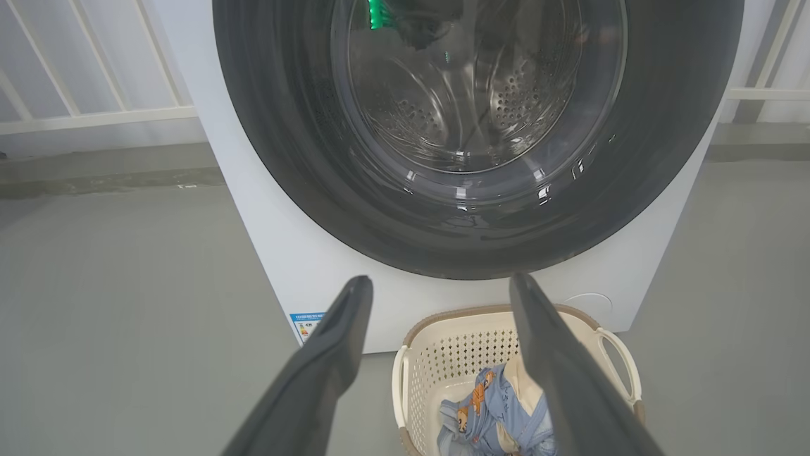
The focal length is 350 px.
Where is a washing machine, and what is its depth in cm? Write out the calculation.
Position in the image: (458, 121)
Edge pixels: (219, 164), (699, 164)
Size in pixels = 699 - 219 = 480 px
True size: about 57.3 cm
Depth = focal length * true size / size in pixels = 350 * 57.3 / 480 = 41.8 cm
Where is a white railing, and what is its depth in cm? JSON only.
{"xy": [129, 114], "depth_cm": 99.1}
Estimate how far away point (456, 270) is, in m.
0.45
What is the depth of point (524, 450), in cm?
42.5
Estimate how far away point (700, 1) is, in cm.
28.7
